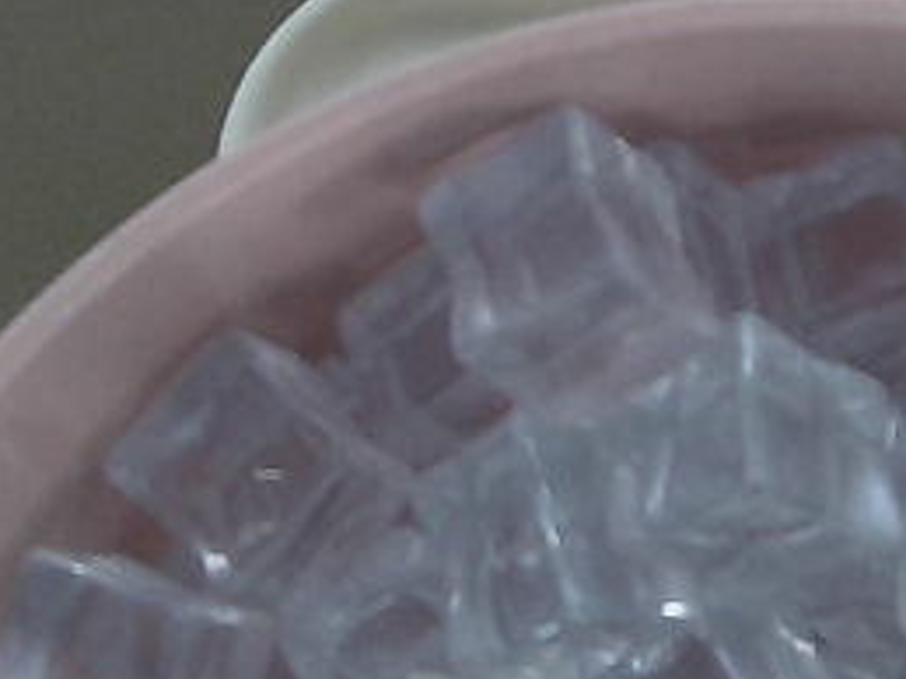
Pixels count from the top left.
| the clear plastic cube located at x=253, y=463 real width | 0.026 meters. |
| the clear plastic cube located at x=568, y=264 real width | 0.024 meters. |
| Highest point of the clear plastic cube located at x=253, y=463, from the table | 0.073 meters. |
